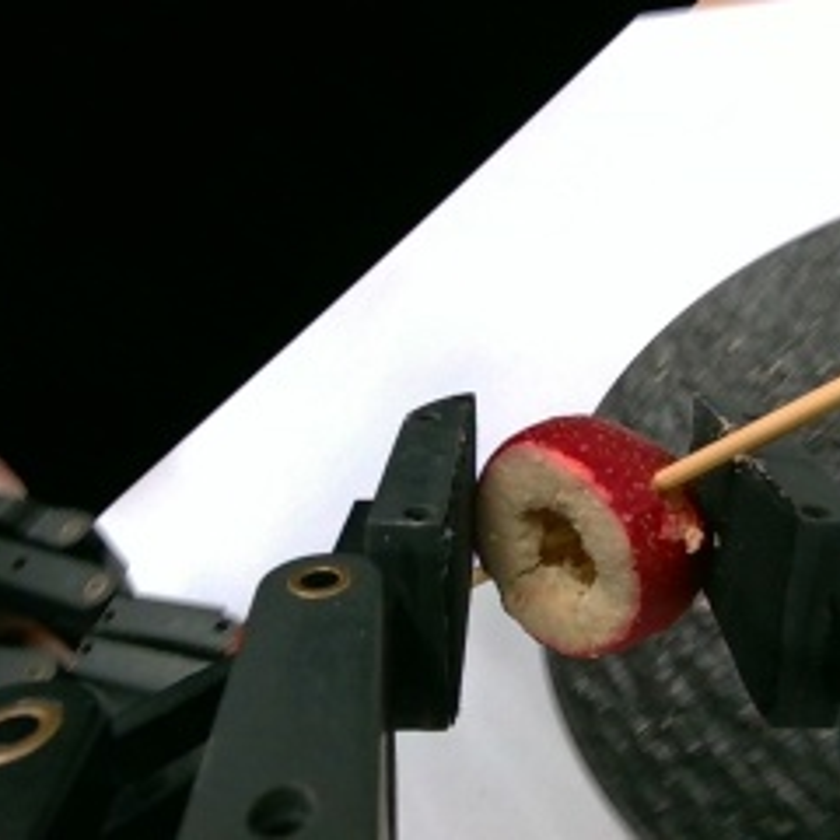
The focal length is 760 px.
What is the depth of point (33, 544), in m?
0.19
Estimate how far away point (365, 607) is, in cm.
6.4
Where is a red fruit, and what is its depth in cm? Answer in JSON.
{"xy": [589, 533], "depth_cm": 8.7}
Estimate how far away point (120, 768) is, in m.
0.06
